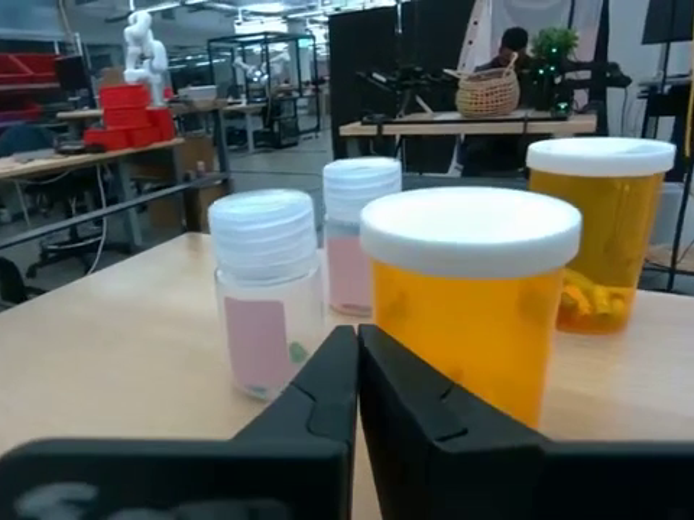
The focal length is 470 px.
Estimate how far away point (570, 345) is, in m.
0.17
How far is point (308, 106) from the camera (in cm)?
631.6
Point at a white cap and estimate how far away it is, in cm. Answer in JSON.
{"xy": [443, 231], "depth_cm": 9.8}
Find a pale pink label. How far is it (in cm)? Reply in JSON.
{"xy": [350, 265], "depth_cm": 18.9}
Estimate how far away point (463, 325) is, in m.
0.10
